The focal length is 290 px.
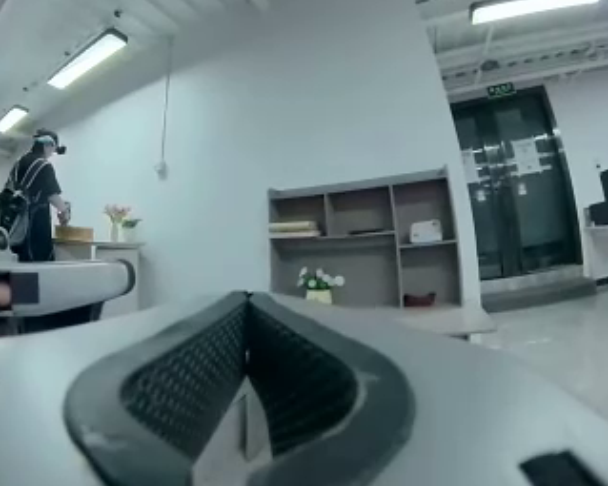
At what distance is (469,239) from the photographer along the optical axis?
129.3 cm

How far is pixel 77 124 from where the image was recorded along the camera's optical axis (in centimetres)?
251.2

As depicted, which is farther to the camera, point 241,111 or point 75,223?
point 75,223

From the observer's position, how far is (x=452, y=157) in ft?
4.248

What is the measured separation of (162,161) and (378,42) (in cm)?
172.2

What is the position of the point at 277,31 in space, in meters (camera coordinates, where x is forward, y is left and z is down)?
(1.578, 0.140, -1.400)

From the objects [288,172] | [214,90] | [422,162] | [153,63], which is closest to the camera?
[422,162]

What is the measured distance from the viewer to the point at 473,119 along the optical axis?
11.536ft

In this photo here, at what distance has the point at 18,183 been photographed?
1207 millimetres

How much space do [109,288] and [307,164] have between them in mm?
1465

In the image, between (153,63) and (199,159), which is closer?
(199,159)

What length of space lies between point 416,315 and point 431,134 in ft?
2.730

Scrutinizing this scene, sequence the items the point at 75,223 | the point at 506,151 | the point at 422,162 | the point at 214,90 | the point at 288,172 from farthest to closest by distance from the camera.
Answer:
the point at 506,151, the point at 75,223, the point at 214,90, the point at 288,172, the point at 422,162

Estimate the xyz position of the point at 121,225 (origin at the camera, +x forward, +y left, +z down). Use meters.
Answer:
(1.914, 1.355, -0.066)

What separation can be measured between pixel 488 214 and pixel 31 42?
5.603 m

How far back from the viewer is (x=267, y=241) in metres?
1.501

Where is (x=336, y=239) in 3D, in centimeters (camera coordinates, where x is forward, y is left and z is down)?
(151.2, -16.6, -1.7)

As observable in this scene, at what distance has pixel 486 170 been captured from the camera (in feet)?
11.573

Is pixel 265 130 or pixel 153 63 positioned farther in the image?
pixel 153 63

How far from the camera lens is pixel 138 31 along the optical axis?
5.906 ft

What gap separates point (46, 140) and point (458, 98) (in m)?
4.552

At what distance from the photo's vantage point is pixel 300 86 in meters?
1.540

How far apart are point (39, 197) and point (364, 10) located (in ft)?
7.638
